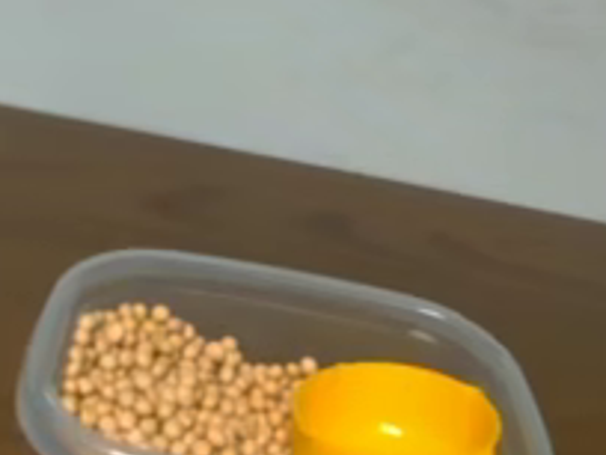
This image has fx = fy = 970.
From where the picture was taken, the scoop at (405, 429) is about 290 millimeters away.
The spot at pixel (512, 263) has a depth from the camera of 581 millimeters.
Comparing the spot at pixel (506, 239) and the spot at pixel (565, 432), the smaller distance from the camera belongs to the spot at pixel (565, 432).
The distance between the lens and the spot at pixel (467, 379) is 341 millimeters.
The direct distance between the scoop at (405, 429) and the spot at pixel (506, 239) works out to 338 millimeters.
